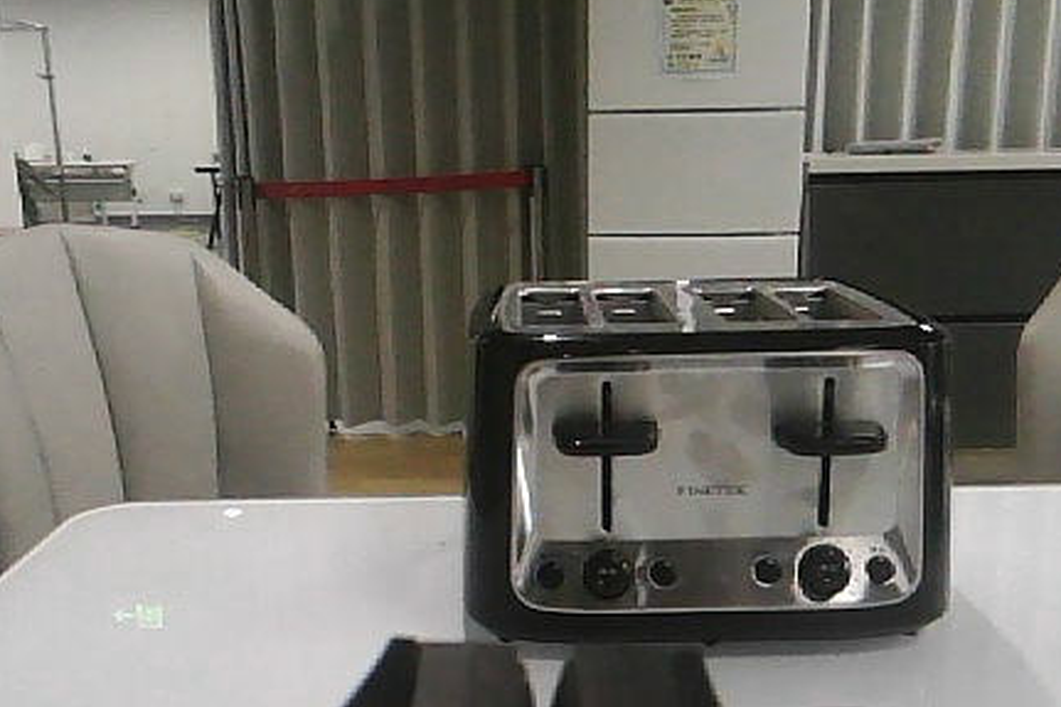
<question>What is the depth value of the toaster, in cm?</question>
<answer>63.0 centimeters</answer>
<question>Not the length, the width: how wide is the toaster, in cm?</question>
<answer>24.9 centimeters</answer>
